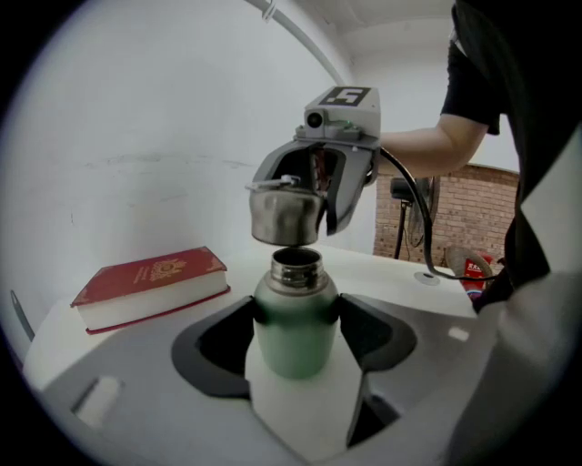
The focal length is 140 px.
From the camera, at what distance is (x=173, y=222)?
0.941 ft

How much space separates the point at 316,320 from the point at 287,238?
51mm

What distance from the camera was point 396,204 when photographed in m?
1.239

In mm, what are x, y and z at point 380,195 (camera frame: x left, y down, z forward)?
(-966, -400, 1329)

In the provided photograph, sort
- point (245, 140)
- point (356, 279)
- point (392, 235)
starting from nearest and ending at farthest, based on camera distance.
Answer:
point (356, 279), point (245, 140), point (392, 235)

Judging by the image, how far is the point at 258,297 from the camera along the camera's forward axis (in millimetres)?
78

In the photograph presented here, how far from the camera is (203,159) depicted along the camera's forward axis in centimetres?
31.8

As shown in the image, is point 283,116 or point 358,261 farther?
point 283,116

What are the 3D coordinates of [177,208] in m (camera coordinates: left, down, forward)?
(0.296, -0.059, 0.292)

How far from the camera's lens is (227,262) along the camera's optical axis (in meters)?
0.370

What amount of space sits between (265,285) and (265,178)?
0.092m

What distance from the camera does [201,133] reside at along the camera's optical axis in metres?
0.294

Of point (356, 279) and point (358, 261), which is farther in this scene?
point (358, 261)

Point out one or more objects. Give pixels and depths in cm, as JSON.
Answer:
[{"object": "steel lid", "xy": [283, 217], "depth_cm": 7.3}, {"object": "green bottle", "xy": [293, 350], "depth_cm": 7.1}]

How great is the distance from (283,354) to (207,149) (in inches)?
18.34

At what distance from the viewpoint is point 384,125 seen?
106.1 cm

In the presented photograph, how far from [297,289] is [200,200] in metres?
0.387

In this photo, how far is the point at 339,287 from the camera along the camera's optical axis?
0.833ft
